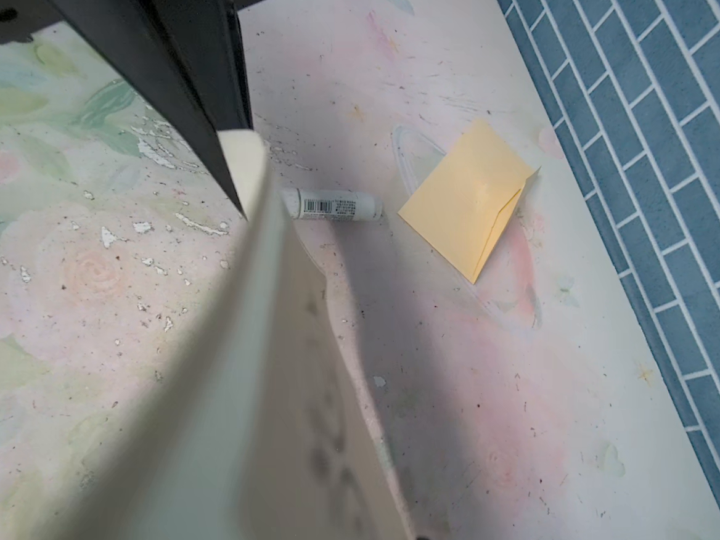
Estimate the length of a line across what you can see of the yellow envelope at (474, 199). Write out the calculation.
Real span ≈ 10.7 cm
Edges: (436, 167), (505, 225)
Span in the image = √((505 - 436)² + (225 - 167)²) = 90 px
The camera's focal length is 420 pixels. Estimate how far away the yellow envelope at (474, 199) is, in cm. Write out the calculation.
Depth = focal length · real span / span in the image = 420 · 10.7 / 90 = 49.9 cm
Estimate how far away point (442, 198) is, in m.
0.49
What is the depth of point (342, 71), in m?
0.48
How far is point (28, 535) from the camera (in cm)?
24.5
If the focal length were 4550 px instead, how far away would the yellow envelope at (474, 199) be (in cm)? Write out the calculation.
Depth = focal length · real span / span in the image = 4550 · 10.7 / 90 = 540.9 cm
